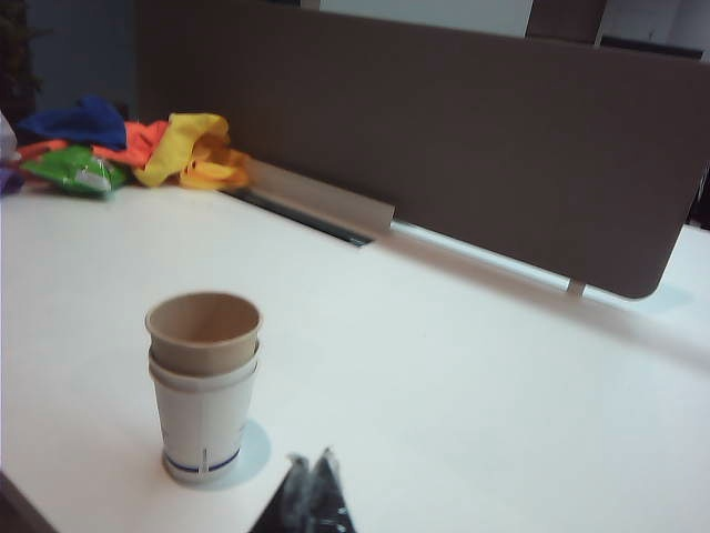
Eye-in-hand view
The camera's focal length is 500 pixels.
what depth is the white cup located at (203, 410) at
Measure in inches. That's 13.1 inches.
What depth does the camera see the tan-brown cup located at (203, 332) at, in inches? It's 15.0 inches away.
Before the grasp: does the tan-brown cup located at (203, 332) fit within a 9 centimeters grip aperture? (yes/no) Yes
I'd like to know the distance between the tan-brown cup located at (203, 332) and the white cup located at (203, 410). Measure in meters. Just about 0.067 meters.
